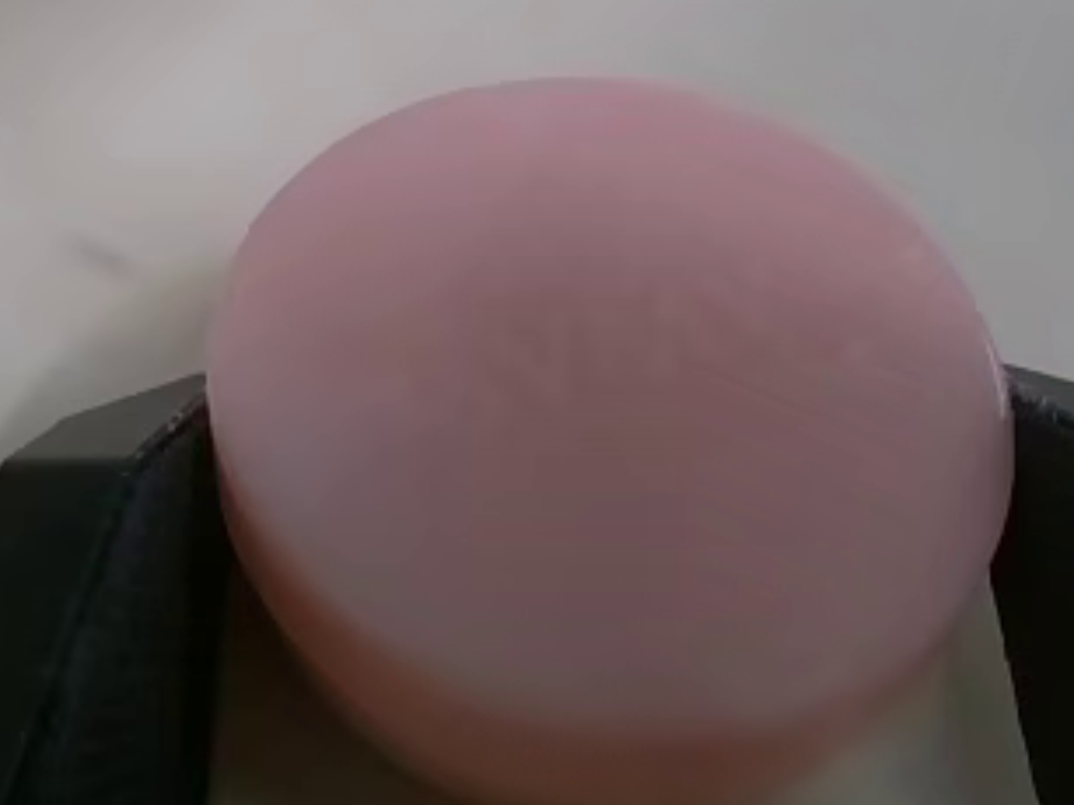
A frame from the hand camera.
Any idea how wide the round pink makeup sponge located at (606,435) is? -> The estimated width of the round pink makeup sponge located at (606,435) is 5.4 centimeters.
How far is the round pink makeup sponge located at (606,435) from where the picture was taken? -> The round pink makeup sponge located at (606,435) lies at roughly 8.5 centimeters from the camera.
